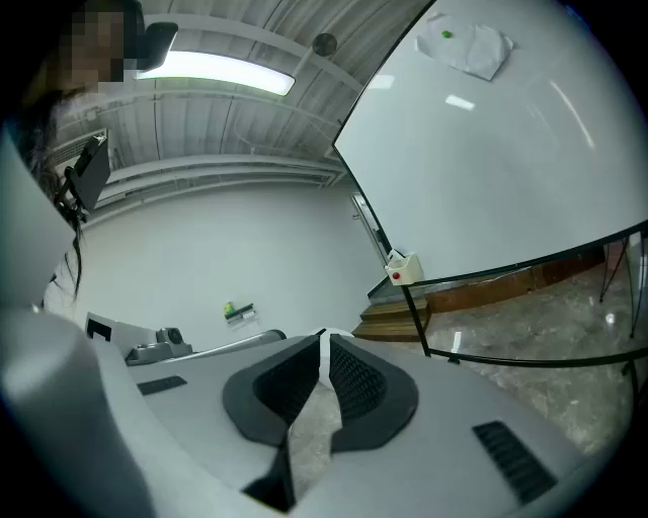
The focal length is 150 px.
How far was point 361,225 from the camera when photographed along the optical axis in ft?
10.15

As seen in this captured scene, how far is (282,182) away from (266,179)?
16.35 inches

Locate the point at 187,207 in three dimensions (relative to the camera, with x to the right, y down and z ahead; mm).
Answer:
(-1538, -577, 1319)

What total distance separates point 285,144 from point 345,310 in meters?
2.48

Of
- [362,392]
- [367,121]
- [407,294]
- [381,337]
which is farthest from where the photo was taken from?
[381,337]

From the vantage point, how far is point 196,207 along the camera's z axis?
1381mm

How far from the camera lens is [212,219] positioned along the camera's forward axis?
1.46 meters

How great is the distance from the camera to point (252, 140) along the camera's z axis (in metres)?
1.50

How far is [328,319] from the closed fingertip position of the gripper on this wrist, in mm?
1910

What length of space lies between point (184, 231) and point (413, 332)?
2585 millimetres

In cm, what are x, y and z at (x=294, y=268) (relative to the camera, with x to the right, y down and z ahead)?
(-38.6, 11.3, 185.1)

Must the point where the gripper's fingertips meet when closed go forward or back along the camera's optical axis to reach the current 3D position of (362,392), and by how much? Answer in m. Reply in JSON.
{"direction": "back", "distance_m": 0.041}

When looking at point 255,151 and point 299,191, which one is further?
point 299,191

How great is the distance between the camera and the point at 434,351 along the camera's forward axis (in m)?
0.67

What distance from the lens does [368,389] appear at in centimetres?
6.4

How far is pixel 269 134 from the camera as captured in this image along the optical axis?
1533 millimetres

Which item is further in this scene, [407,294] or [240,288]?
[240,288]

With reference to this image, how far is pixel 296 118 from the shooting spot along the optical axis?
146.7 centimetres

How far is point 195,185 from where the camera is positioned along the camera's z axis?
137.3 cm

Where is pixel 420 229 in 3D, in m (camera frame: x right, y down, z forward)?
(0.385, -0.123, 0.556)

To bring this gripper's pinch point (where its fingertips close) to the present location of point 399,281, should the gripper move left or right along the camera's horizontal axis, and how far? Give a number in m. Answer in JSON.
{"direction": "right", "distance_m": 0.327}

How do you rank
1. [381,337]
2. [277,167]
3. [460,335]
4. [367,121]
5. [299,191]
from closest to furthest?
[367,121] → [460,335] → [381,337] → [277,167] → [299,191]

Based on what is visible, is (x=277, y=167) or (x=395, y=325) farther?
(x=277, y=167)

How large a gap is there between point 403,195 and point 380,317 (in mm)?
1800

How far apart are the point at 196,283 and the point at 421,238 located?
175.9 centimetres

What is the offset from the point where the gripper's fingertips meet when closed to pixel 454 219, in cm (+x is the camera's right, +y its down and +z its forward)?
(45.0, -19.3, 32.1)

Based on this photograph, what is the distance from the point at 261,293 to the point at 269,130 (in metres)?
1.95
